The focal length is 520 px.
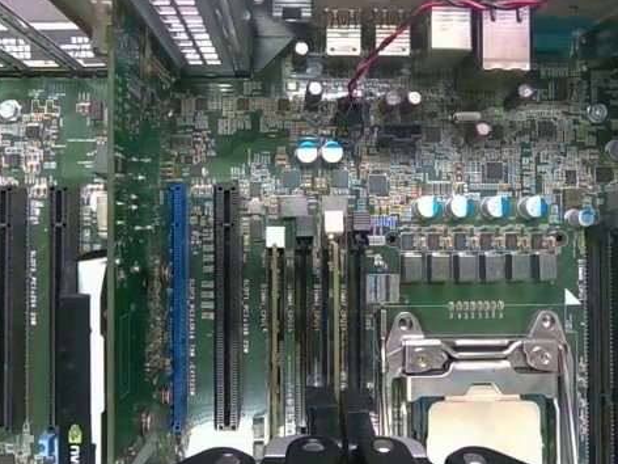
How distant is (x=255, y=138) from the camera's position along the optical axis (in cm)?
20.0

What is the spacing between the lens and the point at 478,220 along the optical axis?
0.665ft

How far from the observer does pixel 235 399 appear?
194 mm

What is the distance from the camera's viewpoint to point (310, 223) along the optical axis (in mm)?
185

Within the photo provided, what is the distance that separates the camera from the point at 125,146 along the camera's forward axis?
0.440 ft

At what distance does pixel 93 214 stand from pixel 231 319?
0.217 ft

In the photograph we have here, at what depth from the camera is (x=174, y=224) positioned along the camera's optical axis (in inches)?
7.50

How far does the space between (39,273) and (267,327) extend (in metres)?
0.089

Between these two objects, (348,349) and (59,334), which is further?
(348,349)

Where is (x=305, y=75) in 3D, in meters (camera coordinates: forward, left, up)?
(0.200, 0.001, 0.061)

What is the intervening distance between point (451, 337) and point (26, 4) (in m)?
0.178

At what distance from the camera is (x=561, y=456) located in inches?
7.91

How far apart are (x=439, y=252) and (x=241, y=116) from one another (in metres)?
0.093

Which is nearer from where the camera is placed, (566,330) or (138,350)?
(138,350)

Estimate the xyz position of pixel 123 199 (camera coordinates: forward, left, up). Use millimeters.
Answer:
(135, 48, 8)

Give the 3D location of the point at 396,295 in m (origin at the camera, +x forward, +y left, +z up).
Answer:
(0.202, -0.034, -0.024)

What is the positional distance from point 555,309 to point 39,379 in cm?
20.1

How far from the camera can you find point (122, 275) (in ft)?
0.440

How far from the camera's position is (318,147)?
200mm

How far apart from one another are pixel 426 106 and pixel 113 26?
0.120 meters
